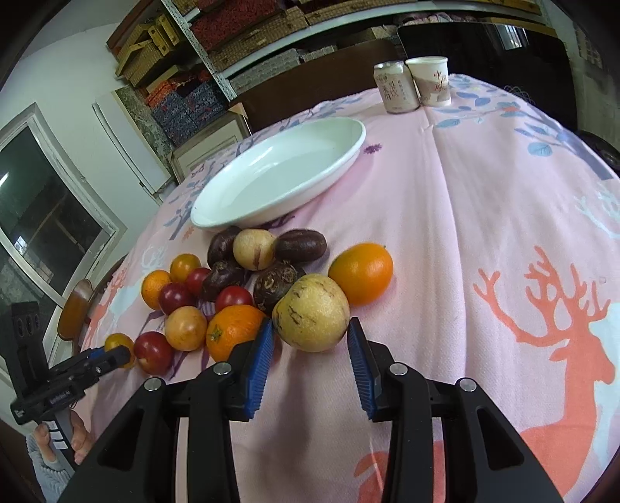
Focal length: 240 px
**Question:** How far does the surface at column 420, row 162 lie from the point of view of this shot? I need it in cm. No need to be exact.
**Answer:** I'd estimate 21 centimeters.

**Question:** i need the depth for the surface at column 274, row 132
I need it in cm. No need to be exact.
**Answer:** I'd estimate 51 centimeters.

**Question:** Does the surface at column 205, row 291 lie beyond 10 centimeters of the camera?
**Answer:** Yep

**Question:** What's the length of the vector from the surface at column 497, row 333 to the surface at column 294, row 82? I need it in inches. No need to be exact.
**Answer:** Around 49 inches, point to point.

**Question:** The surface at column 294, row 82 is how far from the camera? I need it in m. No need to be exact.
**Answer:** It's 0.91 meters away.

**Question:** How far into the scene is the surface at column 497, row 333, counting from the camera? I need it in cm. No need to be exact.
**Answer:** About 9 centimeters from the camera.

